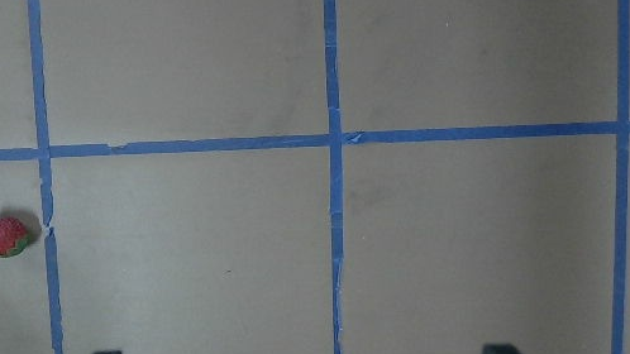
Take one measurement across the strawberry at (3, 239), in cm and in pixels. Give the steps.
Real size ≈ 3.1 cm
Edge pixels: (1, 217), (6, 255)
Size in the image = √((6 − 1)² + (255 − 217)²) = 38 px
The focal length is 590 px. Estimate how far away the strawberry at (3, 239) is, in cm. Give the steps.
Depth = focal length × real size / size in the image = 590 × 3.1 / 38 = 48.1 cm
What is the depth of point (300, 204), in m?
0.49
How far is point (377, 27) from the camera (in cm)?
47.6
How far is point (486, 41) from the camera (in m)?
0.47
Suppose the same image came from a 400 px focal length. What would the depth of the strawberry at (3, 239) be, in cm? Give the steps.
Depth = focal length × real size / size in the image = 400 × 3.1 / 38 = 32.6 cm
